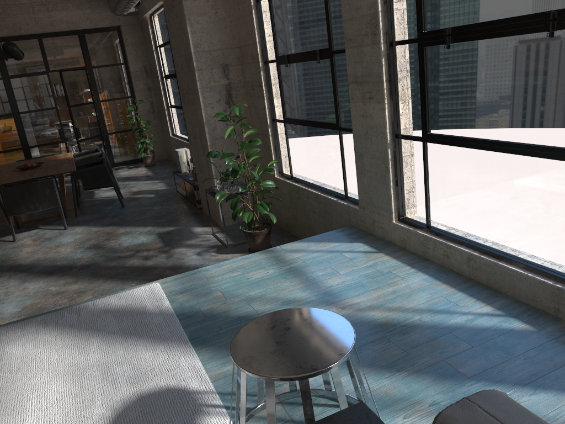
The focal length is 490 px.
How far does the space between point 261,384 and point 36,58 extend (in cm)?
1081

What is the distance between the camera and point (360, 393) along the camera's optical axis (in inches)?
78.7

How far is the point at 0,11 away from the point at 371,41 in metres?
9.59

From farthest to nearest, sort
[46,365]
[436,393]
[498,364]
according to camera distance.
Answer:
[46,365]
[498,364]
[436,393]

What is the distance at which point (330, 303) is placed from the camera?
2943 mm

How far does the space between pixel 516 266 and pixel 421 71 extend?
1.31m

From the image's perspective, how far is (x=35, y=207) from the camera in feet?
22.3

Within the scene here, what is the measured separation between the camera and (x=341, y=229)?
416 cm

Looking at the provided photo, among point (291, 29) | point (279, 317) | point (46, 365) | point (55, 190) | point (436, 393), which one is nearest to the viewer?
point (279, 317)

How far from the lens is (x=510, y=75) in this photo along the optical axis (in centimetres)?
250

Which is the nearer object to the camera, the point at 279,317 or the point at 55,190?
the point at 279,317

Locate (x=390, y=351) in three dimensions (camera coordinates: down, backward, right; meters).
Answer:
(0.68, -2.40, 0.53)

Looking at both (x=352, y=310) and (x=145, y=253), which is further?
(x=145, y=253)

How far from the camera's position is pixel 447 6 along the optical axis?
2.78 meters

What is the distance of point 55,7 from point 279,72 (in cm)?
768

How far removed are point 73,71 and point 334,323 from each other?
10.7 metres

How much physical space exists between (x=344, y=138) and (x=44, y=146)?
29.8 ft

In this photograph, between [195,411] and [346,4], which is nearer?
[195,411]

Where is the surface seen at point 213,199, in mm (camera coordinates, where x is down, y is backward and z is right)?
(-165, -6225, -881)

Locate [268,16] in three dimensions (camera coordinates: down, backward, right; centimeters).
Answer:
(-199, -497, -14)

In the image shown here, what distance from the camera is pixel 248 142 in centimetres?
476

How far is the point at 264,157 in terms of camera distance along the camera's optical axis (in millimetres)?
5823

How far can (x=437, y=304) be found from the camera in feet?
9.09
